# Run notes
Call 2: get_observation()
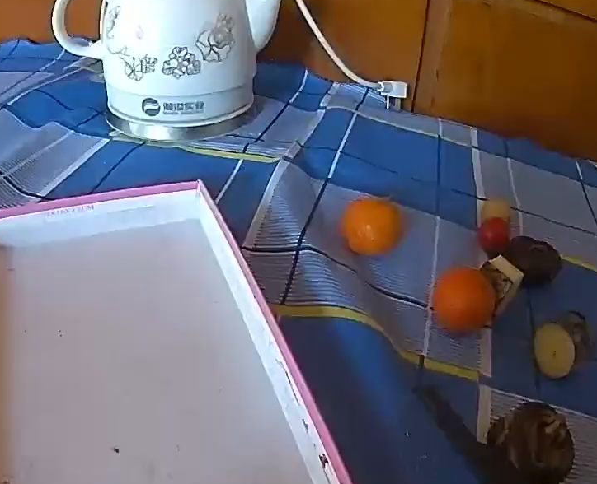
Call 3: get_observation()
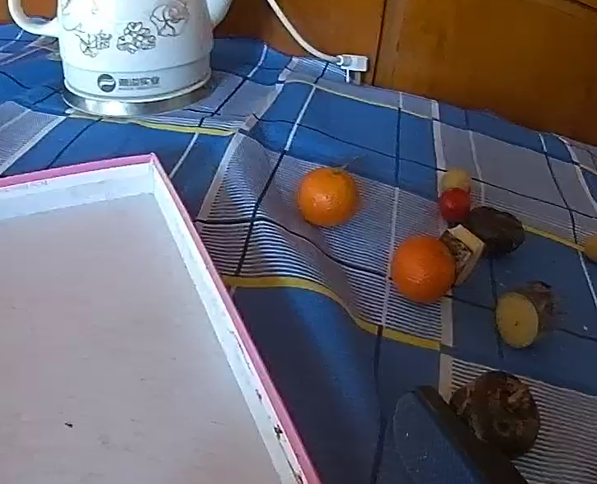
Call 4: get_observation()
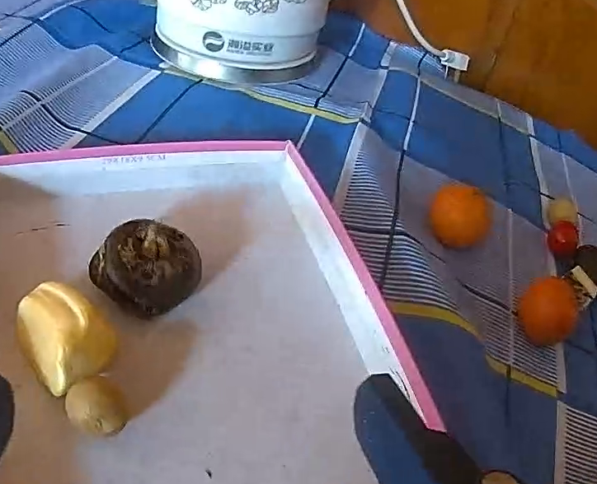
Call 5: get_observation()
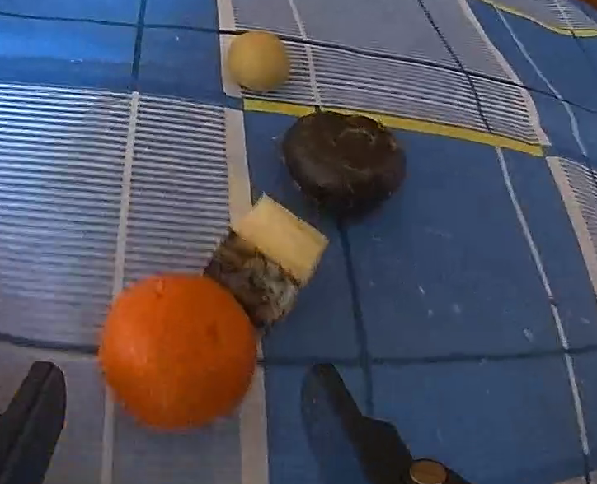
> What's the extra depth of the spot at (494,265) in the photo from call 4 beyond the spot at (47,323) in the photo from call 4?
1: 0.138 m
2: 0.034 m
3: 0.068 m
1
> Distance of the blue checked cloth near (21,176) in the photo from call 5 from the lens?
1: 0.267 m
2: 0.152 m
2
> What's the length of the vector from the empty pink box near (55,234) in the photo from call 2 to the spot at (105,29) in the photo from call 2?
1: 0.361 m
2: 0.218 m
2
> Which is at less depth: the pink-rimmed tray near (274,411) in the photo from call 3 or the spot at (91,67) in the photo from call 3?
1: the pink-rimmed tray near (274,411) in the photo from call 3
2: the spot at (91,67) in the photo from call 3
1
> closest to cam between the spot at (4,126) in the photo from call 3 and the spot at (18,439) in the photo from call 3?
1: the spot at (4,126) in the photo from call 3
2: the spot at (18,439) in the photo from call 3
2
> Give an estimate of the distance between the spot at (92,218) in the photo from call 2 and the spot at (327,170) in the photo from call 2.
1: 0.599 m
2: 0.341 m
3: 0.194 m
3
